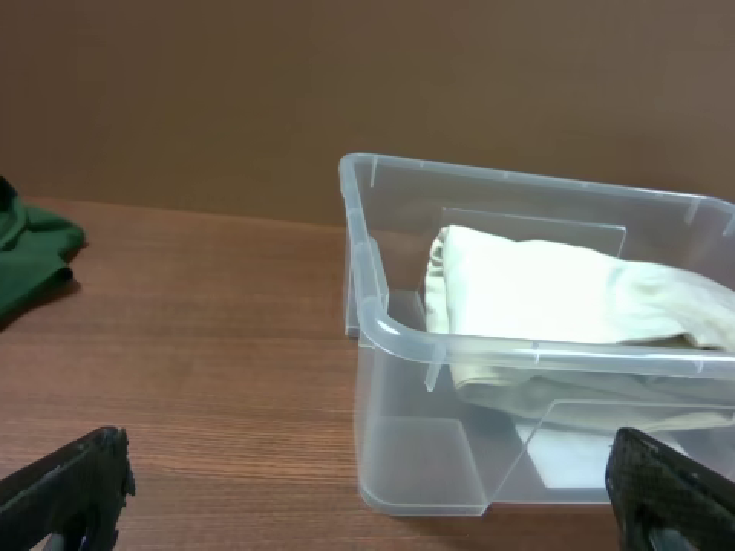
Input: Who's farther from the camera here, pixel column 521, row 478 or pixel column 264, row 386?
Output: Pixel column 264, row 386.
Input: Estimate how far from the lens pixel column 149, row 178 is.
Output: About 575 millimeters.
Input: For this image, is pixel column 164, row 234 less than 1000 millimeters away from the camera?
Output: Yes.
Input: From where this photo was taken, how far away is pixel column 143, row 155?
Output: About 561 millimeters.
